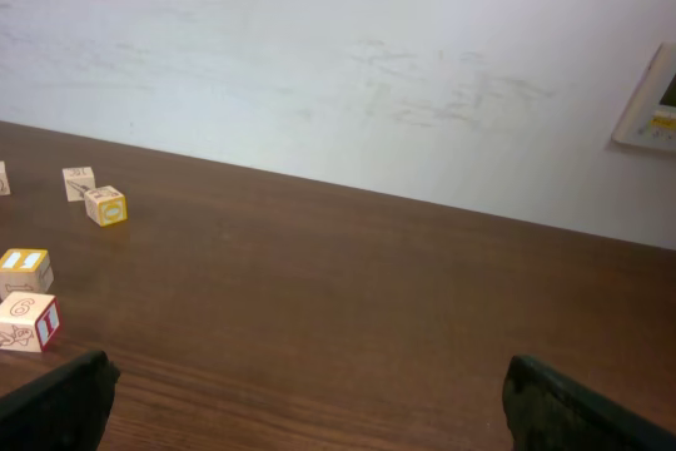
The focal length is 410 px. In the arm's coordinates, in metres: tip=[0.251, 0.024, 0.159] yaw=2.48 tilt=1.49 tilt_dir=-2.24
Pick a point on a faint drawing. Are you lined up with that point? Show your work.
Faint drawing: pixel (23, 333)
Spot straight below the gripper: below the image
Offset right in the image ≈ -0.177 m
Offset up in the image ≈ 0.137 m
Image right, in the arm's axes = (cos(yaw), sin(yaw)) = (cos(2.48), sin(2.48)) = (-0.789, 0.614)
Image up, in the arm's axes = (-sin(yaw), cos(yaw)) = (-0.614, -0.789)
Move = offset right · image right + offset up · image up = -0.177 · (-0.789, 0.614) + 0.137 · (-0.614, -0.789) = (0.056, -0.217) m
Goal = tip + move = (0.251, 0.024) + (0.056, -0.217) = (0.307, -0.193) m
Distance to move = √(0.056² + (-0.217)²) = 0.224 m
Lined up (within 0.02 m)? 0.224 ≥ 0.02, so no
